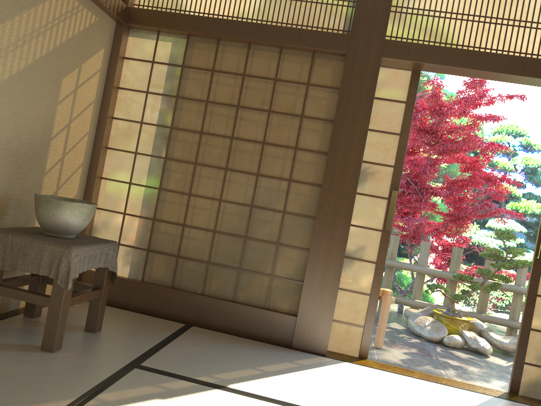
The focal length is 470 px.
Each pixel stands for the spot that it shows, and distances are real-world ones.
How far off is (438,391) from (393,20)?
2.65 m

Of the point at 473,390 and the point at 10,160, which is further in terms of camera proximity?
the point at 473,390

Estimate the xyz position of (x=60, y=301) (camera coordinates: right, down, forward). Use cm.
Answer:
(-114, 54, 255)

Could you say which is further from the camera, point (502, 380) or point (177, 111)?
point (502, 380)

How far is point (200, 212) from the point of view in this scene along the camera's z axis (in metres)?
3.70

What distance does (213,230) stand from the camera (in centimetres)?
368

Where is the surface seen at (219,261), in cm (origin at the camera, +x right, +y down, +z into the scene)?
(-40, 46, 366)

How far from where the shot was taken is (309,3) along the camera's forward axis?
11.9 ft

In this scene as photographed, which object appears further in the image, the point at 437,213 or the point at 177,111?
the point at 437,213

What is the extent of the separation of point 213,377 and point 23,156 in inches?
71.8

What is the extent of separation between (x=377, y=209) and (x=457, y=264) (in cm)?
290

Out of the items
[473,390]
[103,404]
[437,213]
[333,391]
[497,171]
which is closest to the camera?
[103,404]

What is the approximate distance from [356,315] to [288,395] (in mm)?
1180

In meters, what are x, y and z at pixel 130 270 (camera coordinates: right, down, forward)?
(-1.13, 0.54, 3.77)

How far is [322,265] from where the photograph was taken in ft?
11.3

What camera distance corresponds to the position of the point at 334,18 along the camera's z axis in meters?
3.59

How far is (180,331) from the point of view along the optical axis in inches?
132

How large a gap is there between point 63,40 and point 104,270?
5.16 feet

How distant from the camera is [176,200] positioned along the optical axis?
3.73 metres

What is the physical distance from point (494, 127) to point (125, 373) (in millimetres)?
8974

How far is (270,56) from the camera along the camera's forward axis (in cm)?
365

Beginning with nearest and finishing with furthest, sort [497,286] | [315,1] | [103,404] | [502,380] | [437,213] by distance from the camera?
[103,404] → [315,1] → [502,380] → [497,286] → [437,213]

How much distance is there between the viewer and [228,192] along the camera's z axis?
3670 mm
